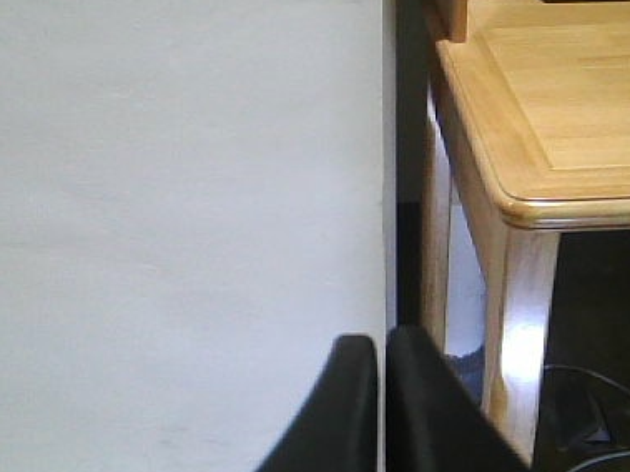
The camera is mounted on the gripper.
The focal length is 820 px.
As far as I can tell, the surface at (444, 7) is 0.799 m from the camera.
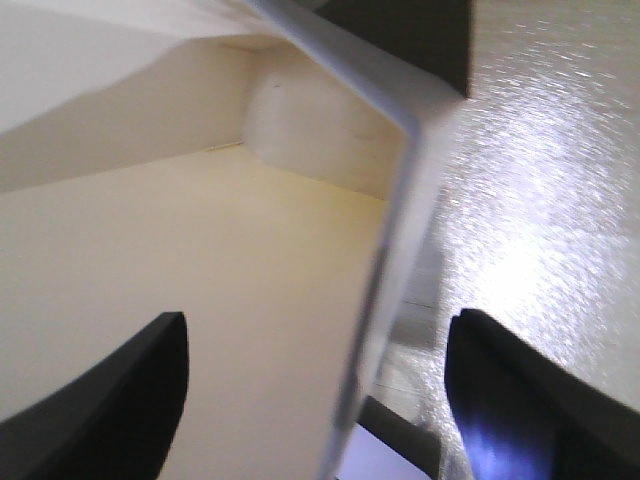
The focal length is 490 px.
As far as I can tell, the surface at (587, 461) is 0.071 m from the camera.
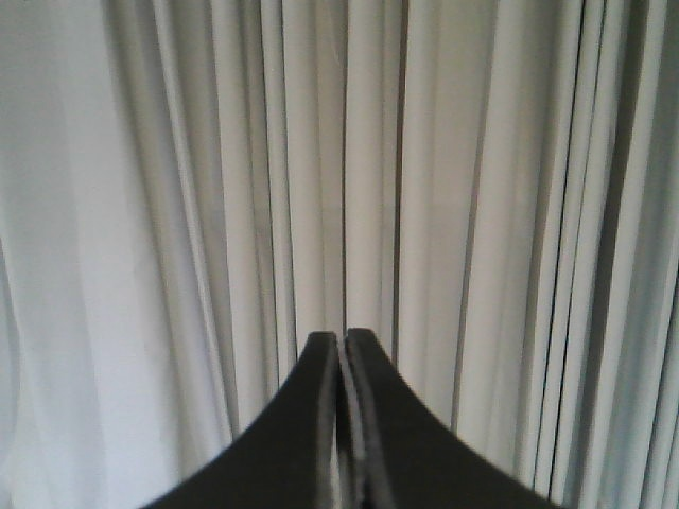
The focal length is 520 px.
As far as I can tell, the surface at (417, 137) is 0.953 m from the camera.
